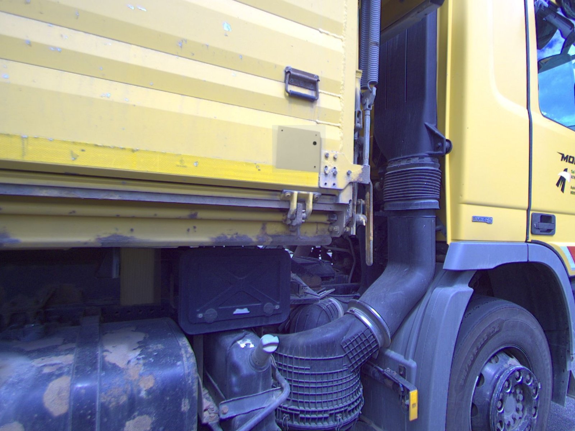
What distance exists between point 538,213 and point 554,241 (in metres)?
0.23

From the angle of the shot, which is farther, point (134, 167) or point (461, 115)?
point (461, 115)

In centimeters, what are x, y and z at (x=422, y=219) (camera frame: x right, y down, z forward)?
(62, 2, 159)

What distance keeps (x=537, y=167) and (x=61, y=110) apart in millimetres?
2222

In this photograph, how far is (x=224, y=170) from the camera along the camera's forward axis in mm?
1443

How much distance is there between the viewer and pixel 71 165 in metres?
1.18

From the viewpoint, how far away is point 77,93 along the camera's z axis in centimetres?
119

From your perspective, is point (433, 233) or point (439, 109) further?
point (433, 233)

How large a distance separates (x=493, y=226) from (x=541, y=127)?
2.62ft

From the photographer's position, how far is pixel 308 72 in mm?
1242

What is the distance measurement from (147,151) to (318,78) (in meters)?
0.66

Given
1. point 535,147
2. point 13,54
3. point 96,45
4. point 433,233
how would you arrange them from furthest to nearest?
point 535,147, point 433,233, point 96,45, point 13,54

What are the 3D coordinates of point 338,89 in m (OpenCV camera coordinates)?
(0.19, -0.46, 1.32)

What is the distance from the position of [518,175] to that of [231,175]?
145 centimetres

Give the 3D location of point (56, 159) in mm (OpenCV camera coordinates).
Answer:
(-715, -167, 1159)

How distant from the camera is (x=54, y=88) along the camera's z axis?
45.4 inches

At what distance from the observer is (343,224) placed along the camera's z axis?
270 cm

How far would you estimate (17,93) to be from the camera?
1.10m

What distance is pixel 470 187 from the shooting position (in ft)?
5.16

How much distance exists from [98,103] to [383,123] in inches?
51.4

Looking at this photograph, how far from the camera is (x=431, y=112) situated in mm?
1751

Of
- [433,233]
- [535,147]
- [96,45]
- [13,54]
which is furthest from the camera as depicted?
[535,147]

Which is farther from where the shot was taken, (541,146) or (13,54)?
(541,146)
